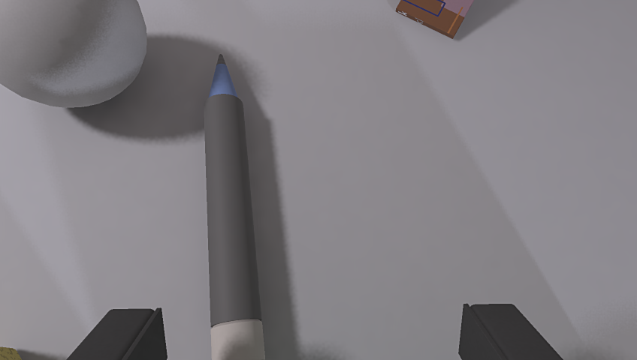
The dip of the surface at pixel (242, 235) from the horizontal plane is 30 degrees.
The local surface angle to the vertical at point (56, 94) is 7 degrees.
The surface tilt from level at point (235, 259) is 9 degrees.
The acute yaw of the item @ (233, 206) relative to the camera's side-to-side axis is 81 degrees.
